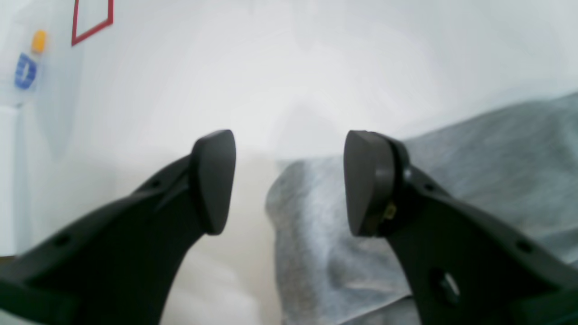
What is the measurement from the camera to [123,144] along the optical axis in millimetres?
283

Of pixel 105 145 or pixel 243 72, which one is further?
pixel 105 145

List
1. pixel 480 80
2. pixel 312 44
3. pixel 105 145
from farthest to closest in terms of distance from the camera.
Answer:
1. pixel 105 145
2. pixel 312 44
3. pixel 480 80

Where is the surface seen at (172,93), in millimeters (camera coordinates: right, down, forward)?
(-124, -74, 251)

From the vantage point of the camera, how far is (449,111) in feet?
0.496

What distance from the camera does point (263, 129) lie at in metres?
0.204

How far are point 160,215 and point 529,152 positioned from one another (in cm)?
18.2

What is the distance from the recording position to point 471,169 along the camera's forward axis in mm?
145

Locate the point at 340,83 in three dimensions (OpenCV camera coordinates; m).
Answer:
(0.034, -0.059, 0.179)

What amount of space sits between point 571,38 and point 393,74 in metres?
0.093

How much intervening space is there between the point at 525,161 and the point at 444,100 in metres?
0.055

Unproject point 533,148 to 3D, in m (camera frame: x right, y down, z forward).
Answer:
(0.133, -0.009, 0.134)

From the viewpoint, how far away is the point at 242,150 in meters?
0.212

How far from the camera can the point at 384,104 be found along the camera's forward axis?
166mm

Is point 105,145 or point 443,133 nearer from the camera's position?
point 443,133

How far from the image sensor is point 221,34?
0.745 feet

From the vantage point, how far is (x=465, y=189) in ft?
0.481

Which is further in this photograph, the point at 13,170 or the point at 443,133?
the point at 13,170

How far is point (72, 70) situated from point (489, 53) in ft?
1.589

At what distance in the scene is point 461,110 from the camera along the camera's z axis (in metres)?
0.149

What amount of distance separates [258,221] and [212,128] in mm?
96

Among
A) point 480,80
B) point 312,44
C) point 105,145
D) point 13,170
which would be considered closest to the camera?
point 480,80

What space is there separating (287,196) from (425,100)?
0.381ft
